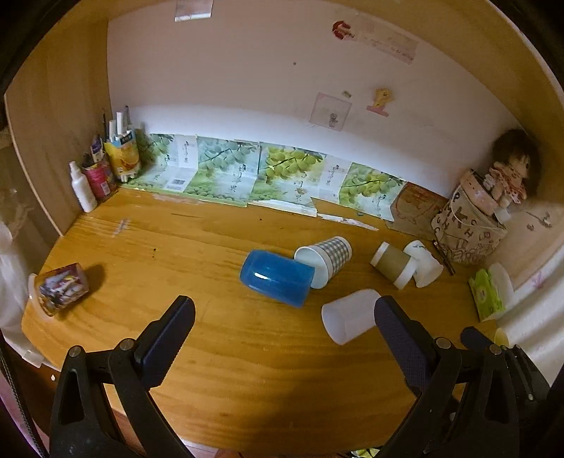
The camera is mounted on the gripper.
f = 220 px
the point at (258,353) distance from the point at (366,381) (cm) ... 17.5
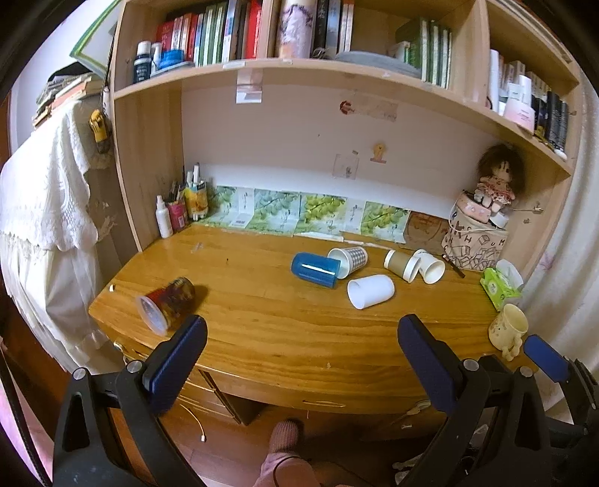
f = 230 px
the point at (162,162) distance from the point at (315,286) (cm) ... 58.2
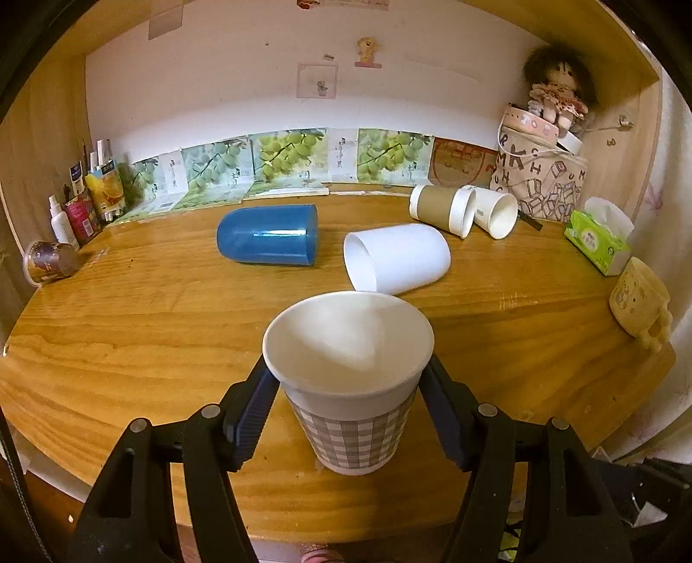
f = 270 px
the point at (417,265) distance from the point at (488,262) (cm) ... 13.6
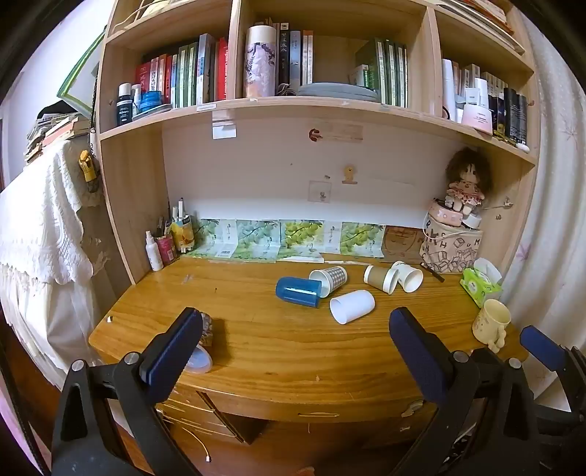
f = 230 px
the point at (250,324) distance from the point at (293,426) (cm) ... 72.9
